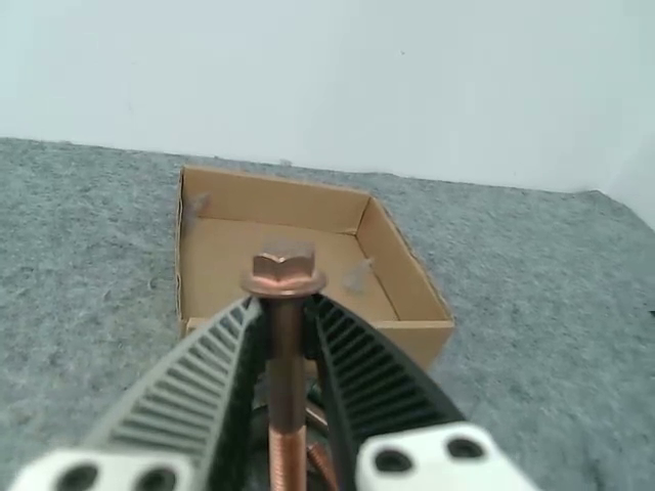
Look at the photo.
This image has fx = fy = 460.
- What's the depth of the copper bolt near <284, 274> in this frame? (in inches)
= 4.3
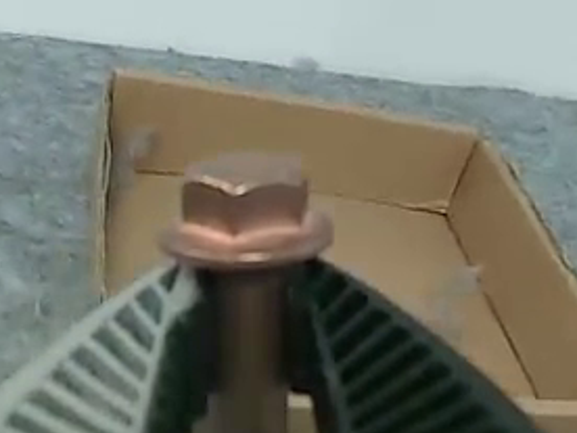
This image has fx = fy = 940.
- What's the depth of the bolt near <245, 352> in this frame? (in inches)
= 4.4
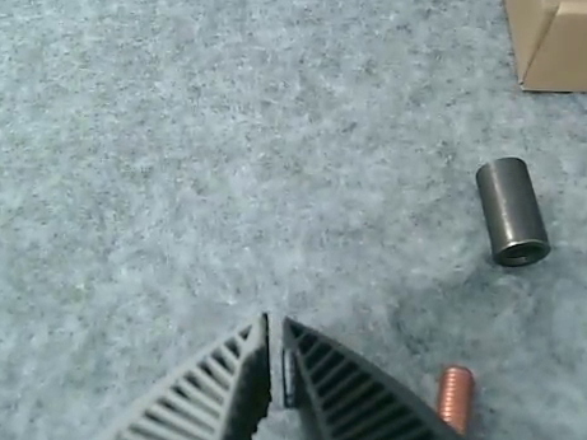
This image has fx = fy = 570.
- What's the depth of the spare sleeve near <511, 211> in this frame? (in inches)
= 6.7
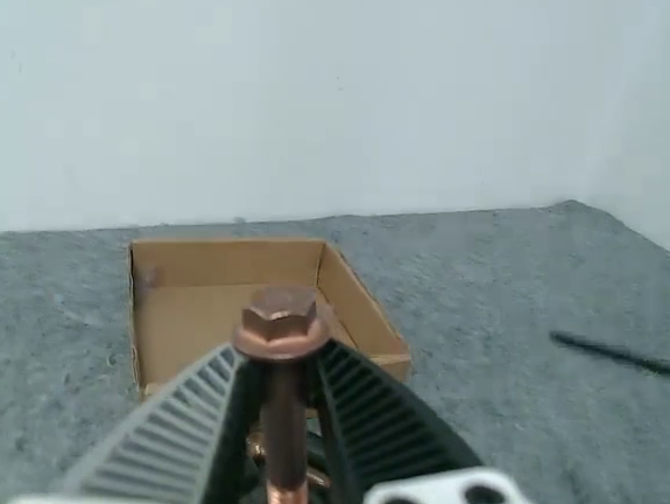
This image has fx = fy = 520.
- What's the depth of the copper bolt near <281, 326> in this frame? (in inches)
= 4.2
